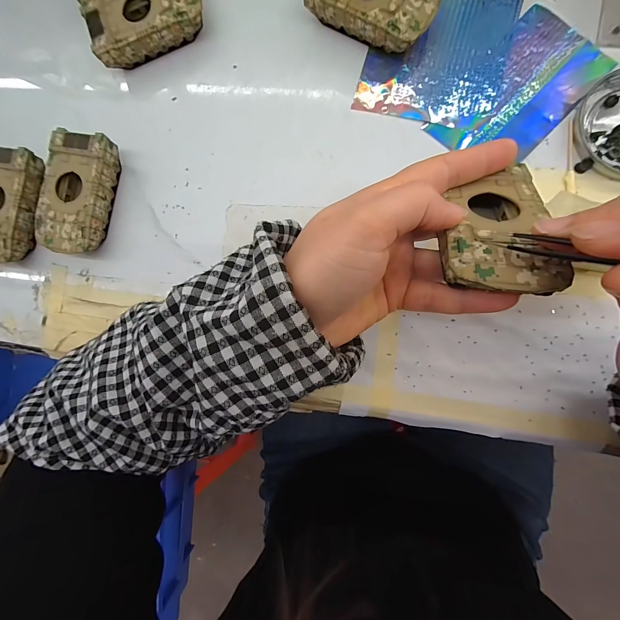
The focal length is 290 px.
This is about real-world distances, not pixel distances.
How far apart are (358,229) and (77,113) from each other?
11.99 inches

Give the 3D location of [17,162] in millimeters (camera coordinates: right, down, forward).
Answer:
(-239, -121, 234)

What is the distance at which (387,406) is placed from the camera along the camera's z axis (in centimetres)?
21.7

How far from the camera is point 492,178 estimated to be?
161 mm

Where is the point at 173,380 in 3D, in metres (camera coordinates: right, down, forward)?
(-0.075, 0.039, 0.158)

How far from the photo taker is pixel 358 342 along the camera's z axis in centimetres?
18.2

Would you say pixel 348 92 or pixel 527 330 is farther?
pixel 348 92

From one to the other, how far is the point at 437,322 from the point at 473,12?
0.806 ft

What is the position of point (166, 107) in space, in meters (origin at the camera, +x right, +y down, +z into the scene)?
(-0.126, -0.177, 0.250)

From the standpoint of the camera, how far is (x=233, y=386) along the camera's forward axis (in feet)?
0.455

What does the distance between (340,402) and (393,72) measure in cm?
26.6

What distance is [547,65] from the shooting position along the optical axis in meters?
0.214

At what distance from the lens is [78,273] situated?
25.3cm

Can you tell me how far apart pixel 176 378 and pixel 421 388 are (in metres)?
0.168

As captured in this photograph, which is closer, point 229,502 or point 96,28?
point 96,28

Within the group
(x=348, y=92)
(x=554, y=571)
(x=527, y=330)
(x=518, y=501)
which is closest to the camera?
(x=527, y=330)

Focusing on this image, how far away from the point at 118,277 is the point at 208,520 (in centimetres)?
87.0

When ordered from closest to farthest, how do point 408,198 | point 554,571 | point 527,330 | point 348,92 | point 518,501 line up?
point 408,198
point 527,330
point 348,92
point 518,501
point 554,571

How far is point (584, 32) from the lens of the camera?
21.3 centimetres

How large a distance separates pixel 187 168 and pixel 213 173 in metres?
0.024

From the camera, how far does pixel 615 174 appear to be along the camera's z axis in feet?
0.670

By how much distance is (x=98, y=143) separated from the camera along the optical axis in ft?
0.749

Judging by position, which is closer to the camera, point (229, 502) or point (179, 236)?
point (179, 236)
